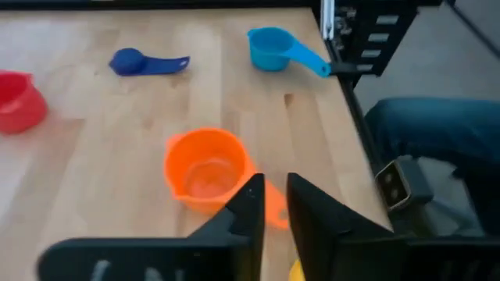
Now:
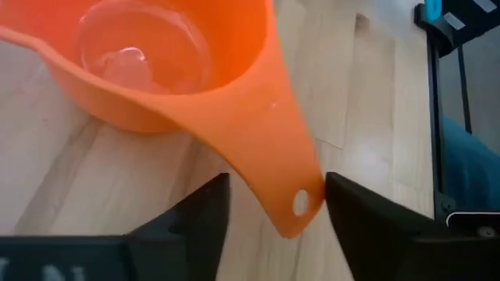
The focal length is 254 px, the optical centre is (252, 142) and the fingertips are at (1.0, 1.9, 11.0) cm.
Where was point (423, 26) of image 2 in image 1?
[334, 74]
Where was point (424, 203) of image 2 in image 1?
[362, 178]
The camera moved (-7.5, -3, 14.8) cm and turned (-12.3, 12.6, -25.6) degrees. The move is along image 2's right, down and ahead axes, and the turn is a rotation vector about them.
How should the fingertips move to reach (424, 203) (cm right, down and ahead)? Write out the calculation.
In image 1: (362, 178)
Lens distortion: small
Corrected for the turn = (362, 178) rotated by (12.3, -12.6, 25.6) degrees = (288, 153)
Parallax in x = 288 - 424 = -136 px
Pixels from centre = 288 - 252 = 36 px
Depth = (focal length * move right - pixels from centre * move ahead) / parallax = (254 * (-7.5) - 36 * 14.8) / (-136) = (-1905 - 532.8) / (-136) = -2437.8 / (-136) = 17.9 cm
Right of the camera ≈ 12.3 cm
Down from the camera ≈ 4.3 cm
Offset = (right, down, depth) - fingertips = (12.3, 4.3, 17.9) - (1.0, 1.9, 11.0) = (11.3, 2.4, 6.9) cm
Between the fingers? no
